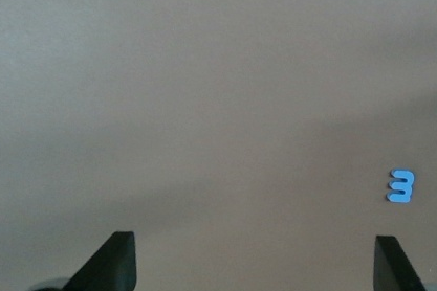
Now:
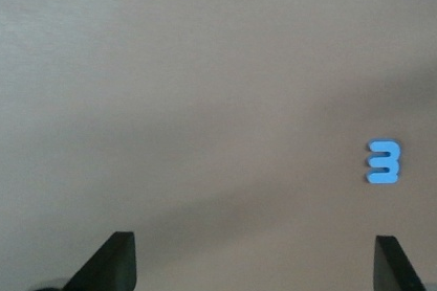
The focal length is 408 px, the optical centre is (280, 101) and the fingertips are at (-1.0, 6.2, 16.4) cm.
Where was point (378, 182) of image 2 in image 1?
[395, 201]
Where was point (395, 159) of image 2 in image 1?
[410, 183]
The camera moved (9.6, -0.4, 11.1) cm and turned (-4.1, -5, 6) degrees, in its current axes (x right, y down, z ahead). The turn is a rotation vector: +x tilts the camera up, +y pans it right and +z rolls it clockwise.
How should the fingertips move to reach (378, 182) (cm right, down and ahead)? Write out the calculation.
Same point in image 1: (395, 201)
Lens distortion: small
Corrected for the turn = (395, 201) rotated by (4.1, 5, -6) degrees = (441, 159)
Shift in x = 441 - 378 = 63 px
Pixels from centre = 441 - 280 = 161 px
Depth = (focal length · move right - pixels from centre · move ahead) / shift = (408 · 9.6 - 161 · 11.1) / 63 = (3916.8 - 1787.1) / 63 = 2129.7 / 63 = 33.8 cm
Right of the camera = (x - centre x) · depth / focal length = (378 - 280) · 33.8 / 408 = 8.1 cm
Down from the camera = (y - centre y) · depth / focal length = (182 - 101) · 33.8 / 408 = 6.7 cm
Offset = (right, down, depth) - fingertips = (8.1, 6.7, 33.8) - (-1.0, 6.2, 16.4) = (9.1, 0.5, 17.4) cm
Between the fingers? no
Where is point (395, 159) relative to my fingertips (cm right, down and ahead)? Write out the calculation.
Same point in image 1: (410, 183)
Lens distortion: small
Corrected for the turn = (410, 183) rotated by (4.1, 5, -6) degrees = (455, 139)
Shift in x = 455 - 395 = 60 px
Pixels from centre = 455 - 280 = 175 px
Depth = (focal length · move right - pixels from centre · move ahead) / shift = (408 · 9.6 - 175 · 11.1) / 60 = (3916.8 - 1942.5) / 60 = 1974.3 / 60 = 32.9 cm
Right of the camera = (x - centre x) · depth / focal length = (395 - 280) · 32.9 / 408 = 9.3 cm
Down from the camera = (y - centre y) · depth / focal length = (159 - 101) · 32.9 / 408 = 4.7 cm
Offset = (right, down, depth) - fingertips = (9.3, 4.7, 32.9) - (-1.0, 6.2, 16.4) = (10.3, -1.5, 16.5) cm
Between the fingers? no
